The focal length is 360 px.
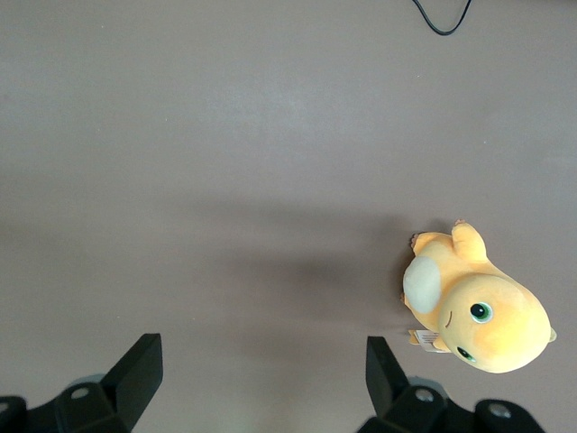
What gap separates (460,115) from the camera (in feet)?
1.814

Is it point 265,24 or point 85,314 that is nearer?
point 265,24

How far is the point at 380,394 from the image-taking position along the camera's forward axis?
4.77 inches

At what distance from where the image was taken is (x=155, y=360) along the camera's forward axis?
0.439 feet

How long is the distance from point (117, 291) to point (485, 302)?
0.560 metres

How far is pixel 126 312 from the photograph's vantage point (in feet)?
2.040

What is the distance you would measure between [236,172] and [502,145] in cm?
41.9

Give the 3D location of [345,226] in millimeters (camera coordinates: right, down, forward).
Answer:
(85, 21, 588)

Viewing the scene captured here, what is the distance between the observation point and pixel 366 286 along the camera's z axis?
61.0cm

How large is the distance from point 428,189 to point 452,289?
0.572 feet

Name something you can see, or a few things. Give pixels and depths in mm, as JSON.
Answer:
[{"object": "orange plush toy", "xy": [477, 311], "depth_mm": 428}]

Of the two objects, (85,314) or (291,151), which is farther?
(85,314)

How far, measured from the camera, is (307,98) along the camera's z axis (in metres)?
0.548

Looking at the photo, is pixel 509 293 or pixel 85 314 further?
pixel 85 314

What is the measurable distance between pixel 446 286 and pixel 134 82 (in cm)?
54.0

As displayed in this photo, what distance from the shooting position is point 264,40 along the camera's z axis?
1.745ft

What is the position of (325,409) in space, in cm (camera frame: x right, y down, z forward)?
(5.7, 35.9, 65.8)

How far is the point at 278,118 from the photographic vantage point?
0.552 meters
